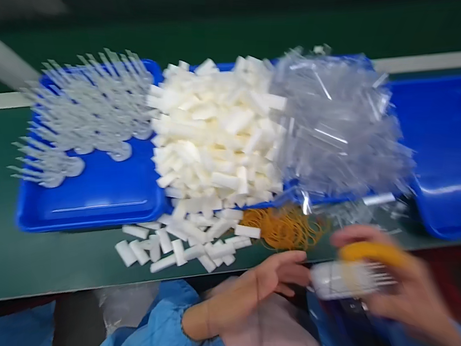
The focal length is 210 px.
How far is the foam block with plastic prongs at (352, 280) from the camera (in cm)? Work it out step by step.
Edges: (312, 287), (394, 279)
True span ~ 9.2 cm
Apparent span = sqrt((394 - 312)**2 + (287 - 279)**2) = 82 px
Distance = focal length * true span / apparent span = 210 * 9.2 / 82 = 23.6 cm
